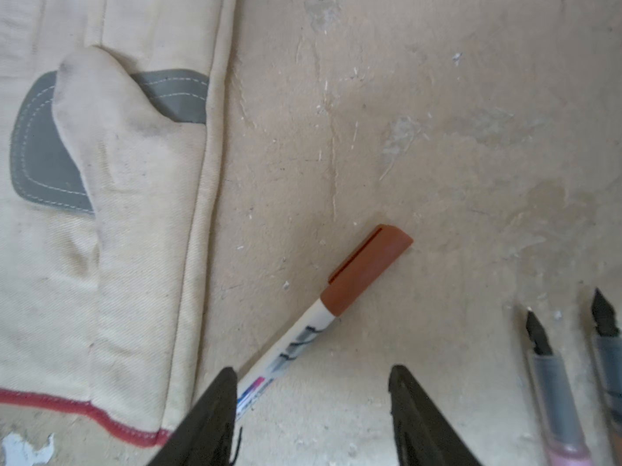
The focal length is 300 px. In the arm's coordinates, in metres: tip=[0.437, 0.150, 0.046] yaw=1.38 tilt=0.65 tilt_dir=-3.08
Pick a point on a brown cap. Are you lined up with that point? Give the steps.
Brown cap: pixel (369, 266)
Where the gripper would land, going straight down: (321, 357)
Gap right in the picture ≈ 0.022 m
Gap up in the picture ≈ 0.035 m
Picture right, in the arm's axes = (cos(yaw), sin(yaw)) = (cos(1.38), sin(1.38)) = (0.190, 0.982)
Picture up, in the arm's axes = (-sin(yaw), cos(yaw)) = (-0.982, 0.190)
Move = gap right * picture right + gap up * picture up = 0.022 * (0.190, 0.982) + 0.035 * (-0.982, 0.190) = (-0.030, 0.028) m
Goal = tip + move = (0.437, 0.150) + (-0.030, 0.028) = (0.407, 0.178) m
Distance to move = sqrt((-0.030)^2 + 0.028^2) = 0.041 m
Lined up (within 0.02 m)? 0.041 >= 0.02, so no
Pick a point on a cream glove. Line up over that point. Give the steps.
Cream glove: pixel (97, 229)
Where the gripper would land, going straight down: (321, 357)
Gap right in the picture ≈ -0.099 m
Gap up in the picture ≈ 0.051 m
Picture right, in the arm's axes = (cos(yaw), sin(yaw)) = (cos(1.38), sin(1.38)) = (0.190, 0.982)
Picture up, in the arm's axes = (-sin(yaw), cos(yaw)) = (-0.982, 0.190)
Move = gap right * picture right + gap up * picture up = -0.099 * (0.190, 0.982) + 0.051 * (-0.982, 0.190) = (-0.069, -0.088) m
Goal = tip + move = (0.437, 0.150) + (-0.069, -0.088) = (0.368, 0.062) m
Distance to move = sqrt((-0.069)^2 + (-0.088)^2) = 0.112 m
Lined up before moving (within 0.02 m)? 0.112 >= 0.02, so no
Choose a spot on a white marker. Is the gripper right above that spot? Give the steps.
White marker: pixel (291, 346)
Where the gripper would land, going straight down: (321, 357)
Gap right in the picture ≈ -0.010 m
Gap up in the picture ≈ 0.005 m
Picture right, in the arm's axes = (cos(yaw), sin(yaw)) = (cos(1.38), sin(1.38)) = (0.190, 0.982)
Picture up, in the arm's axes = (-sin(yaw), cos(yaw)) = (-0.982, 0.190)
Move = gap right * picture right + gap up * picture up = -0.010 * (0.190, 0.982) + 0.005 * (-0.982, 0.190) = (-0.007, -0.009) m
Goal = tip + move = (0.437, 0.150) + (-0.007, -0.009) = (0.430, 0.141) m
Distance to move = sqrt((-0.007)^2 + (-0.009)^2) = 0.011 m
Lined up (within 0.02 m)? 0.011 < 0.02, so yes
